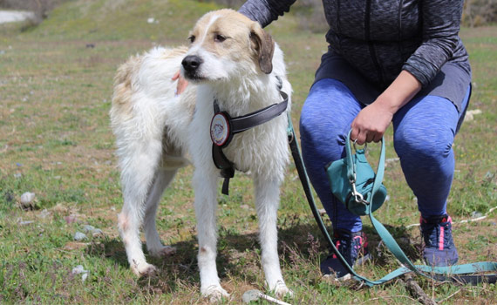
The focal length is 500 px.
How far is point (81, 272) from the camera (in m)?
3.05
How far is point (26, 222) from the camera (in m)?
3.91
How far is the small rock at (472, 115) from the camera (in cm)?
788.1
